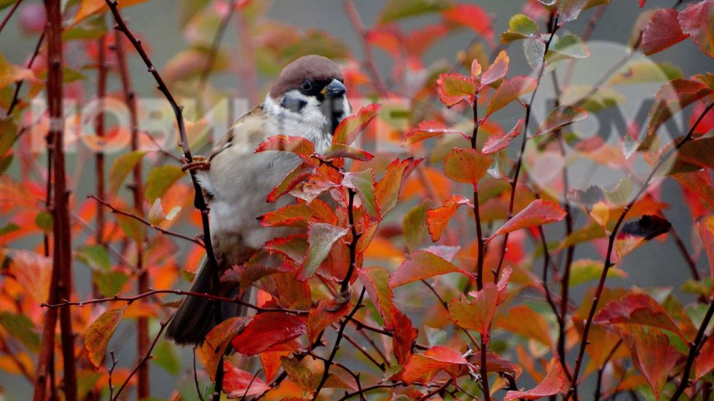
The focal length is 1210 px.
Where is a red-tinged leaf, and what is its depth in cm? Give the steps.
Position in the image: (637, 314)
Opposite edges: (602, 308), (676, 324)
Size in the image = √((676 - 602)² + (324 - 308)²) = 76 px
Physical size ≈ 2.6 cm
Distance from the camera = focal length × physical size / size in the image = 1210 × 2.6 / 76 = 41.4 cm
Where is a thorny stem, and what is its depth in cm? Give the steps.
Position in the image: (173, 292)
Opposite edges: (40, 305), (309, 311)
Size in the image = √((309 - 40)² + (311 - 305)²) = 269 px
Physical size ≈ 9.4 cm
Distance from the camera = focal length × physical size / size in the image = 1210 × 9.4 / 269 = 42.3 cm
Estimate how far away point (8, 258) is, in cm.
49.3
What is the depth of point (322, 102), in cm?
62.8
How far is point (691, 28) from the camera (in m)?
0.399
